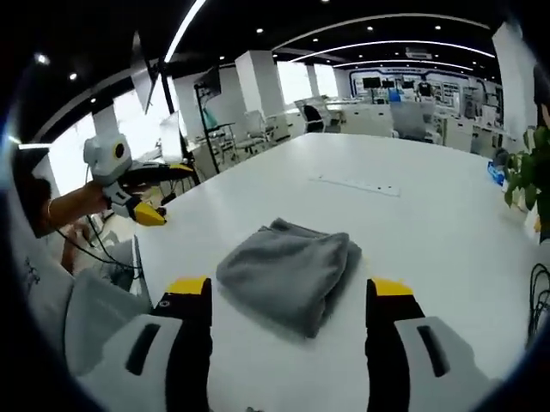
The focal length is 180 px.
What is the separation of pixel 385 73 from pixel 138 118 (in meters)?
7.80

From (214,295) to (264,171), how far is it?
539mm

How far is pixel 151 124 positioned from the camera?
10.687 ft

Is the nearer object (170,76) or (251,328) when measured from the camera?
(251,328)

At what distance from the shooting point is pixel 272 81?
4005 mm

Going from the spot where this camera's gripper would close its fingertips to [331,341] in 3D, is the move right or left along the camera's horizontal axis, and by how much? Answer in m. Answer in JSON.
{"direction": "right", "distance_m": 0.049}

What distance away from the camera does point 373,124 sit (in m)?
2.26

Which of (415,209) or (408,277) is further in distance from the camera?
(415,209)

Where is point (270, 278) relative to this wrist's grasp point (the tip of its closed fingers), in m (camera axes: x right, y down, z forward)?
(-0.032, 0.056, 0.116)

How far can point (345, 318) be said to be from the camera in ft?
0.66

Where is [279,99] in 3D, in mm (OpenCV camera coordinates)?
(-129, -2686, 4284)

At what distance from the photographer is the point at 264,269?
10.28 inches

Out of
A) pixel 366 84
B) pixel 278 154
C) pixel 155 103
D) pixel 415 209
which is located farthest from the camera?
pixel 366 84

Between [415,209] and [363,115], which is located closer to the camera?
[415,209]

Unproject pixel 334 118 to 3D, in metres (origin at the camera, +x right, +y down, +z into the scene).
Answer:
(0.844, -1.397, 2.772)

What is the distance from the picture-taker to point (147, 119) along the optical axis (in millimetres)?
3144

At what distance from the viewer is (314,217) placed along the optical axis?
0.41 metres

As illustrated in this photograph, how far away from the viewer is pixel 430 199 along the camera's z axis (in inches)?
14.01

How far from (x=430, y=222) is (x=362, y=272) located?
206 mm

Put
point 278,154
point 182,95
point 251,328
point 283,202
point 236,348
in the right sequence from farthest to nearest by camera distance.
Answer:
point 182,95 > point 278,154 > point 283,202 > point 251,328 > point 236,348

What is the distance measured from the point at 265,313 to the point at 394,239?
261 mm

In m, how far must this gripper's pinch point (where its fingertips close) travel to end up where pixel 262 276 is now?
0.14

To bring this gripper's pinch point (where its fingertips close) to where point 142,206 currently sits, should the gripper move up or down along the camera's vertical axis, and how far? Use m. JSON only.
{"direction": "up", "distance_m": 0.047}

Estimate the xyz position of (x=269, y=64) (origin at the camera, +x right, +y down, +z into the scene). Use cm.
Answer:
(-39.6, -354.5, 376.8)

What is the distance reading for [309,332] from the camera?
0.583 feet

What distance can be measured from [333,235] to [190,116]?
502.6 cm

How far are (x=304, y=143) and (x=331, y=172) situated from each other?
45.3 cm
